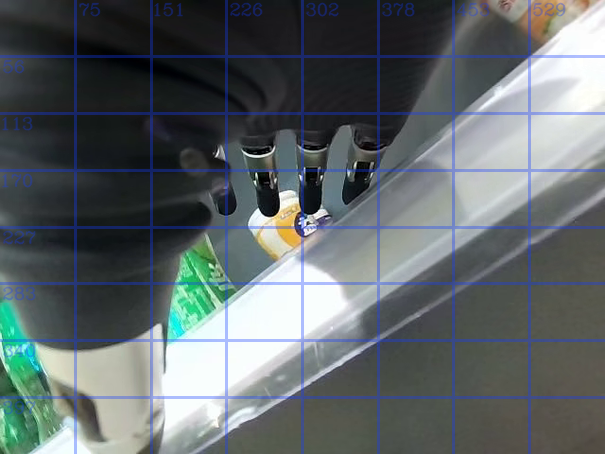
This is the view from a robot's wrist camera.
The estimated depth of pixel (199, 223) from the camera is 0.066 m.
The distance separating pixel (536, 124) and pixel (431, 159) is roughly 0.032 m.
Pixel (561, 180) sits 0.093 m from the camera.
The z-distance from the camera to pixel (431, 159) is 0.109 m.
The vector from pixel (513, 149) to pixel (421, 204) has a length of 0.032 m.
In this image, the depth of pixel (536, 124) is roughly 0.094 m.
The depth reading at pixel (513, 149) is 0.097 m.
